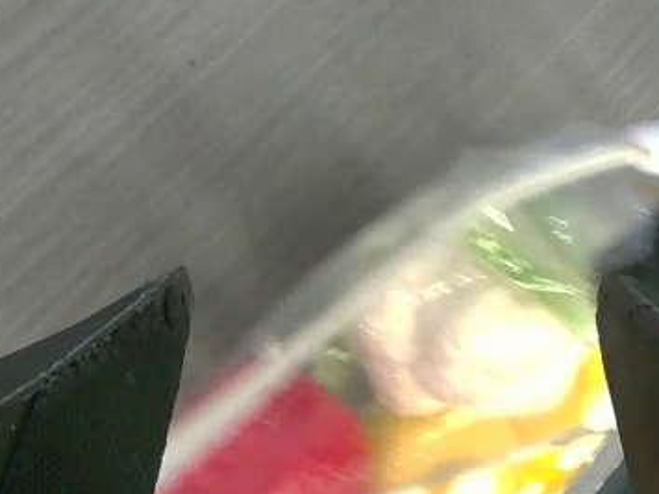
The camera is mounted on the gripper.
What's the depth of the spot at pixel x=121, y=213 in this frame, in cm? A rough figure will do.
36 cm
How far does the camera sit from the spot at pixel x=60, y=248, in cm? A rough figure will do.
36 cm
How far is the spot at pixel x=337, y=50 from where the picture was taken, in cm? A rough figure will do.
38 cm
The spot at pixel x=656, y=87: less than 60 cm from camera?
yes
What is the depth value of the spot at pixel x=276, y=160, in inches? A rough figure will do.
15 in
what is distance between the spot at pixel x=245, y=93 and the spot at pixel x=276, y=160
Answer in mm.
37 mm
